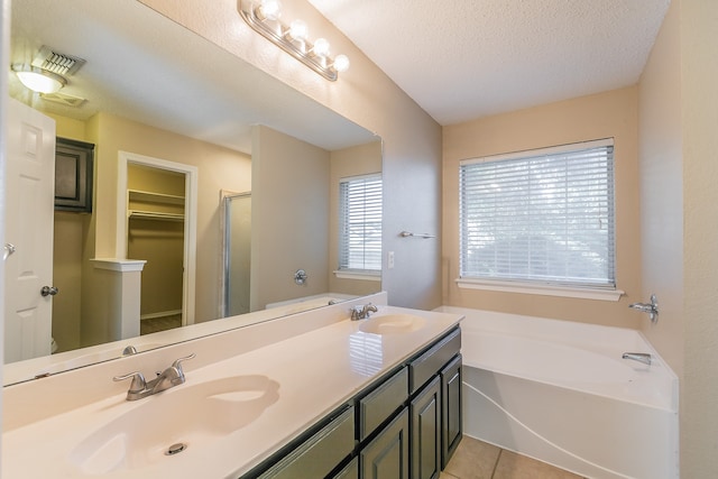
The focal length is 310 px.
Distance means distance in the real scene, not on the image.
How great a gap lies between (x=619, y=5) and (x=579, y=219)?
1424 mm

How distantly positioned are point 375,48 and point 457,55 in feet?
1.66

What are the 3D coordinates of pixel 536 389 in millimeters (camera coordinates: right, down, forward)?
(1029, 870, 1812)

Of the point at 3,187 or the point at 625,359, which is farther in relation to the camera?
the point at 625,359

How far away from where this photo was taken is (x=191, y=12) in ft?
3.51

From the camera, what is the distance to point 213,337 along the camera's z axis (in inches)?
43.7

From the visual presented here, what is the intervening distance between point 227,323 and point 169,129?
0.73m

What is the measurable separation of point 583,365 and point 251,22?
9.58 ft

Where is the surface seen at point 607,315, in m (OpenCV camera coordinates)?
(1.84, 0.57, 2.32)

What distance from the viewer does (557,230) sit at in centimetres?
253

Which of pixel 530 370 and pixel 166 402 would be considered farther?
pixel 530 370

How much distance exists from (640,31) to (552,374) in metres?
2.26

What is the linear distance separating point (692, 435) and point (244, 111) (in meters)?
2.40

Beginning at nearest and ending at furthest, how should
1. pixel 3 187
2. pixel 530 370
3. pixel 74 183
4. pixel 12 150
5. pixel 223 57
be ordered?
pixel 3 187 < pixel 12 150 < pixel 74 183 < pixel 223 57 < pixel 530 370

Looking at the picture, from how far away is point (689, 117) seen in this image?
55.1 inches

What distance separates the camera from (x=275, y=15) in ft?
4.15

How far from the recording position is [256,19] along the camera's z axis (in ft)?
4.13

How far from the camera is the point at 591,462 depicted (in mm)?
1686

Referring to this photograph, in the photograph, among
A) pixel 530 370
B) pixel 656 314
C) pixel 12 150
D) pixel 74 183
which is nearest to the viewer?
pixel 12 150

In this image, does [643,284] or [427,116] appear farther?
[427,116]

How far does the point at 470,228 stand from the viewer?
9.53 ft

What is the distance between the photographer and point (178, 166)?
111 cm

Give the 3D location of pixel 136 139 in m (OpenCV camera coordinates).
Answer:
(-0.72, -0.32, 1.01)
